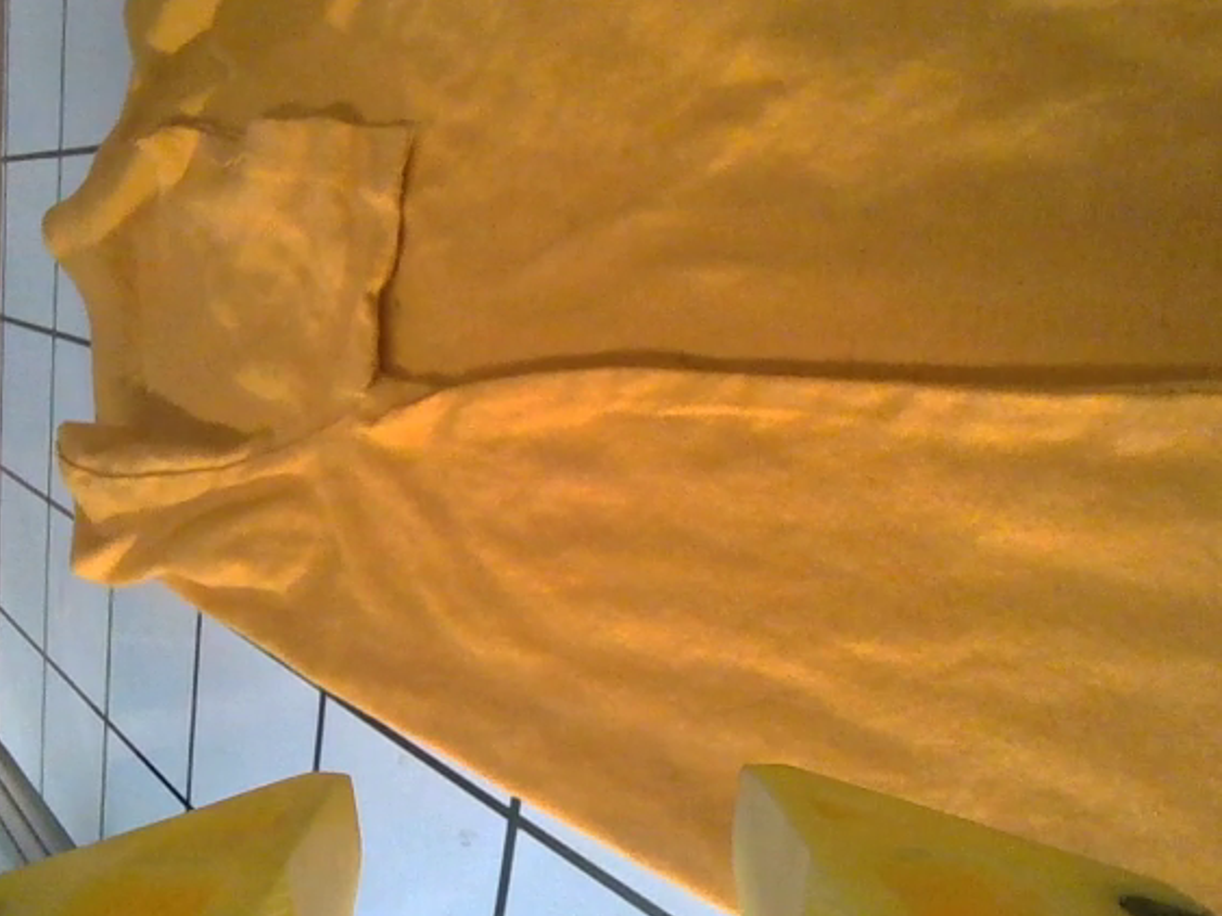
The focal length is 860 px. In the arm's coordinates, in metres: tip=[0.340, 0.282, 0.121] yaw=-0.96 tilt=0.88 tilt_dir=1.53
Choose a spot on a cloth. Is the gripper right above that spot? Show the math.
Cloth: pixel (617, 584)
Where the gripper would land: (904, 676)
Offset right in the picture: about -0.069 m
Offset up in the picture: about 0.015 m
Picture right, in the arm's axes = (cos(yaw), sin(yaw)) = (cos(-0.96), sin(-0.96)) = (0.574, -0.819)
Picture up, in the arm's axes = (-sin(yaw), cos(yaw)) = (0.819, 0.574)
Move = offset right * picture right + offset up * picture up = -0.069 * (0.574, -0.819) + 0.015 * (0.819, 0.574) = (-0.027, 0.065) m
New position = tip + move = (0.340, 0.282) + (-0.027, 0.065) = (0.313, 0.347) m
Length of the move = sqrt((-0.027)^2 + 0.065^2) = 0.070 m
Lined up (within 0.02 m)? 0.070 >= 0.02, so no
